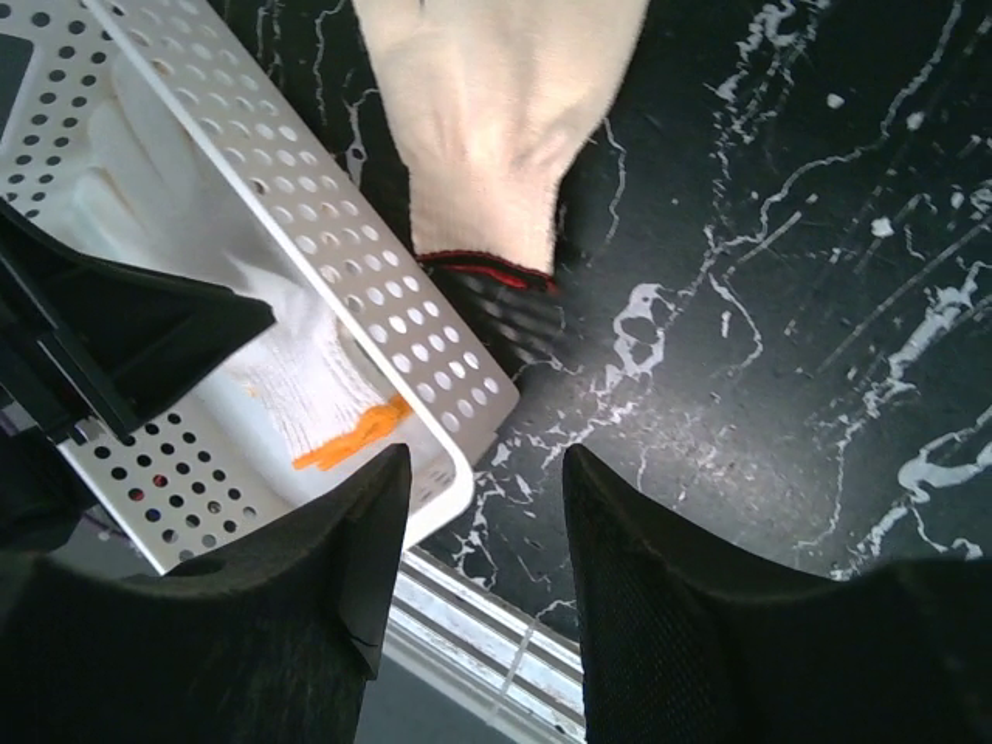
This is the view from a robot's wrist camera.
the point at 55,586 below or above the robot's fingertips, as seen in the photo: below
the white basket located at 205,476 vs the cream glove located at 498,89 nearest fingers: cream glove
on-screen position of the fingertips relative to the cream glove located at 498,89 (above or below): below
